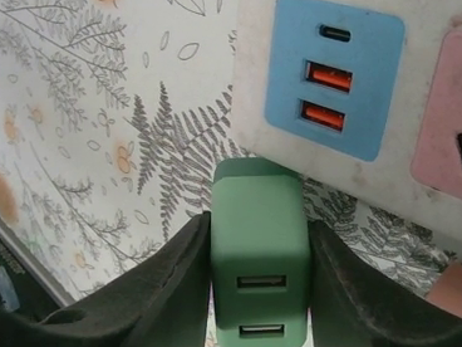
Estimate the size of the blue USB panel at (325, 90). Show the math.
Actual span ≈ 3.3 cm
Endpoints: (315, 140), (344, 5)
Span in the image = √((344 - 315)² + (140 - 5)²) = 138 px
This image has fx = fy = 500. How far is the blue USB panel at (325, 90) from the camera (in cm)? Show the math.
Distance = focal length · actual span / span in the image = 500 · 3.3 / 138 = 12.0 cm
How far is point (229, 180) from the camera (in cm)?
14.1
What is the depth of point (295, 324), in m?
0.14
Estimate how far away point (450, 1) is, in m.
0.10
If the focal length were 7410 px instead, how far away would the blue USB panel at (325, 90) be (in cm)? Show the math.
Distance = focal length · actual span / span in the image = 7410 · 3.3 / 138 = 177.2 cm
